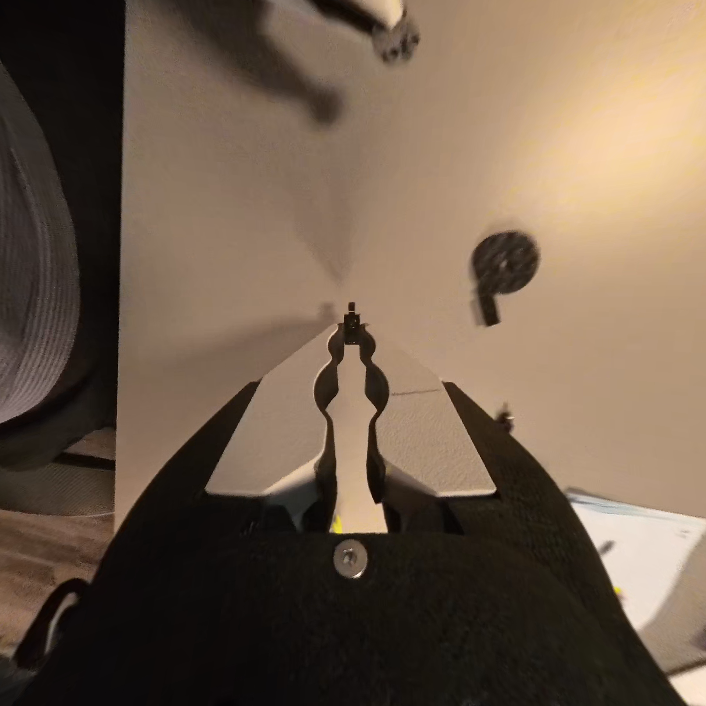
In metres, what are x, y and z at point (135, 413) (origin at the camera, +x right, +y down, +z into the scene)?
(-0.153, 0.042, 0.208)

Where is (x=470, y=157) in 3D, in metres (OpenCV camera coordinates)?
(0.055, -0.091, 0.138)

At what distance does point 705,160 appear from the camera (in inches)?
5.21

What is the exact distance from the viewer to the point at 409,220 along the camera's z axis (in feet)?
0.493

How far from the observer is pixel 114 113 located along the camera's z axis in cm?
20.0

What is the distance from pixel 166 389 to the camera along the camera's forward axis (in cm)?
19.9

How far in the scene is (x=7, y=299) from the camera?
19.2 cm

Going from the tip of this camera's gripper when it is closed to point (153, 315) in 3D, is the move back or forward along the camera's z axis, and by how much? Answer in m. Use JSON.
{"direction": "forward", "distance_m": 0.026}

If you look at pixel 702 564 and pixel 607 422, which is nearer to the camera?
pixel 607 422

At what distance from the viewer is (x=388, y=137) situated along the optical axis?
137 millimetres

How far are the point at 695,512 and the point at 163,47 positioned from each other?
0.415m

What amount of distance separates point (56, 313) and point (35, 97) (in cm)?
13.9

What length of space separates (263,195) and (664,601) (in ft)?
1.403

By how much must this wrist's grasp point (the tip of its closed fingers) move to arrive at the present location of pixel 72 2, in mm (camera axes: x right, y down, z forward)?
(-170, -200, 27)

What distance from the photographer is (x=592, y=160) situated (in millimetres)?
135

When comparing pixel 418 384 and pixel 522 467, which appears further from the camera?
pixel 418 384

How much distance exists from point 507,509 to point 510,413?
0.476ft

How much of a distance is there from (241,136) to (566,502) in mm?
185

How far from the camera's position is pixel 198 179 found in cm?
14.9

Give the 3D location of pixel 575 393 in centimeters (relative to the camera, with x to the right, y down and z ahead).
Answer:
(13.6, 2.5, 18.1)

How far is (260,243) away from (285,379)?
0.095m

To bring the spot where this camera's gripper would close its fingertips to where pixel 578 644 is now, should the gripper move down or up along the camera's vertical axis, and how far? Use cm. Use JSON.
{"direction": "down", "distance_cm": 5.4}

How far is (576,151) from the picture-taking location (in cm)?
13.4

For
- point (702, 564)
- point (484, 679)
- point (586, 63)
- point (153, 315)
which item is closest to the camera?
point (484, 679)

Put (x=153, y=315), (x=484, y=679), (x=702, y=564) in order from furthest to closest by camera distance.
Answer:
(x=702, y=564) → (x=153, y=315) → (x=484, y=679)

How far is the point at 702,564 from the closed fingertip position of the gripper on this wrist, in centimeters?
32.8

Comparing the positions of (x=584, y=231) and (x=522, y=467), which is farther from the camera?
(x=584, y=231)
